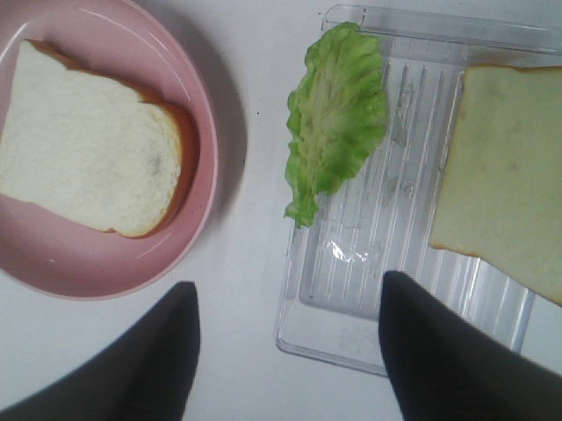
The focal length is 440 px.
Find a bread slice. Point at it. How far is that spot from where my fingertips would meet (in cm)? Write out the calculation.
Where the fingertips would meet: pixel (281, 308), depth ≈ 12.0 cm
Bread slice: pixel (94, 149), depth ≈ 28.9 cm
Forward = object depth - fingertip depth = 28.9 - 12.0 = 16.9 cm
Right of the fingertips ≈ -12.2 cm
Down from the fingertips ≈ -6.1 cm
Distance = √(forward² + right² + down²) = √(16.9² + (-12.2)² + (-6.1)²) = 21.7 cm
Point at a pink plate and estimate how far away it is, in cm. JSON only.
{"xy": [67, 259], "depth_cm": 32.3}
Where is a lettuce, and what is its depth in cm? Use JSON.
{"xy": [338, 107], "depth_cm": 26.2}
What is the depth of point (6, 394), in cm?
37.1
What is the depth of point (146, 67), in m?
0.29
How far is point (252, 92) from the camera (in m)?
0.29
